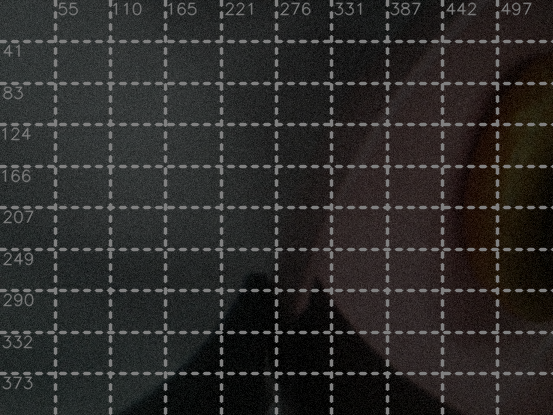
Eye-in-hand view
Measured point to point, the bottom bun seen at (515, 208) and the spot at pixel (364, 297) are 0.056 m apart.
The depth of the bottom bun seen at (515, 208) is 0.139 m.
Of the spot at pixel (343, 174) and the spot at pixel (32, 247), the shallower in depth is the spot at pixel (343, 174).
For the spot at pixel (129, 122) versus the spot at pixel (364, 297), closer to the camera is the spot at pixel (364, 297).
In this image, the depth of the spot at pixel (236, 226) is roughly 0.227 m.
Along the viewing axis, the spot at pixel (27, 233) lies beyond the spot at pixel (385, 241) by 0.040 m.
